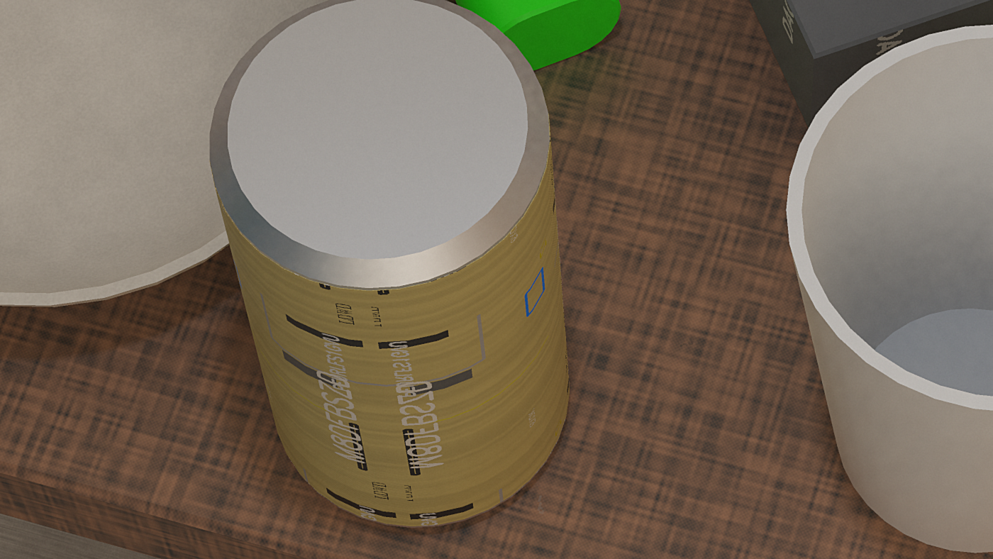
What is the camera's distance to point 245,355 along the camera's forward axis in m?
0.783

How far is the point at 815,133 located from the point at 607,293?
109 millimetres

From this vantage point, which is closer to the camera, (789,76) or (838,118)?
(838,118)

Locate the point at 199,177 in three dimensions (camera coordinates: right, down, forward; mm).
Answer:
(-68, -23, 799)

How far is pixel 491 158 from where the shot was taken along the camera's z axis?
0.663 metres

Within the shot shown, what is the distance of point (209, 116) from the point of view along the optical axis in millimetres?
807

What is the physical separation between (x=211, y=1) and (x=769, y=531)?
7.32 inches

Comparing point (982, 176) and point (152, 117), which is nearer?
point (982, 176)

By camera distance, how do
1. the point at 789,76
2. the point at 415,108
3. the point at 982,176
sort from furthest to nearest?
the point at 789,76, the point at 982,176, the point at 415,108

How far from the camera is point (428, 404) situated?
0.703m

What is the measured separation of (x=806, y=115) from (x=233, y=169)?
0.182 metres

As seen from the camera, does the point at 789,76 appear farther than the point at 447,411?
Yes

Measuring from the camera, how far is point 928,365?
0.768m

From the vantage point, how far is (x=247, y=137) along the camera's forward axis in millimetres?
668

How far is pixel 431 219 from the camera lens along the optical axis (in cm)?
65.7

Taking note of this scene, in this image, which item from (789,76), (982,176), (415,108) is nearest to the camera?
(415,108)

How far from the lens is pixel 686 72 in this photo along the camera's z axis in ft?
2.661

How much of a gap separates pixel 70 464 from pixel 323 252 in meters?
0.141

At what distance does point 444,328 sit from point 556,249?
0.039m

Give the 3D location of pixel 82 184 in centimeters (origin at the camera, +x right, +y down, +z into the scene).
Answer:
(-9.5, -2.2, 80.1)

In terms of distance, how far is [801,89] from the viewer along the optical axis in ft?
2.609

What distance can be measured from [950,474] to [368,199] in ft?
0.442

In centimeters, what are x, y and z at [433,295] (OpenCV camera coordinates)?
(-1.2, 0.3, 66.2)
